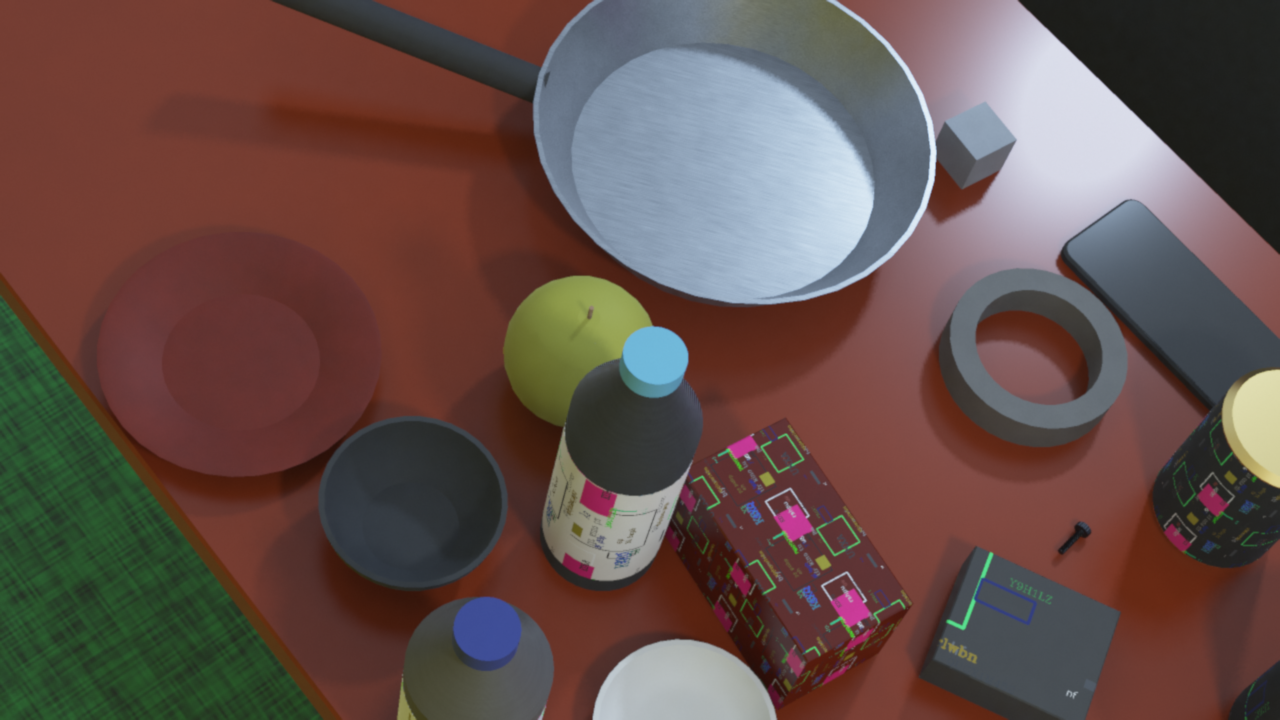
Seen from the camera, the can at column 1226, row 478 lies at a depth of 107.0 cm.
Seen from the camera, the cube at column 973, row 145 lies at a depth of 122.0 cm.
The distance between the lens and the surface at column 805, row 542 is 103.0 cm.
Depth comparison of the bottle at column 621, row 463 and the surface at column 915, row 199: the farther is the surface at column 915, row 199.
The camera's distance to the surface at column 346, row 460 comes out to 106.6 cm.
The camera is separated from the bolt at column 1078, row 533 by 113.2 cm.
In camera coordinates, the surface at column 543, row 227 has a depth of 118.6 cm.
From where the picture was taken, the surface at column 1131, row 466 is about 116.5 cm away.
